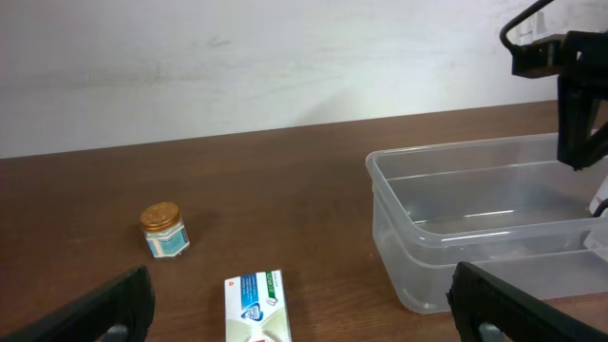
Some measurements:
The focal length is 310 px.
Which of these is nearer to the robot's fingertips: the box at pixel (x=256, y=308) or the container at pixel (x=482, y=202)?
the box
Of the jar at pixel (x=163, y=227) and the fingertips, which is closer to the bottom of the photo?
the fingertips
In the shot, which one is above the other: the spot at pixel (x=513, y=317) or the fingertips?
the fingertips
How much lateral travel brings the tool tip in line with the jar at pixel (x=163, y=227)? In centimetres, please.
14.6 cm to the left
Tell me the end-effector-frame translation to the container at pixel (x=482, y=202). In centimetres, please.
19.8 cm to the right, 11.0 cm down, 22.3 cm forward
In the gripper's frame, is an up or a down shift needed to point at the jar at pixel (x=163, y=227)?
down
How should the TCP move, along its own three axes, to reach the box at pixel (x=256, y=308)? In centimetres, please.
3.9 cm to the left, 13.6 cm down, 10.4 cm forward
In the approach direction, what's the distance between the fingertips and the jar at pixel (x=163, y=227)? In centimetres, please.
approx. 18.8 cm
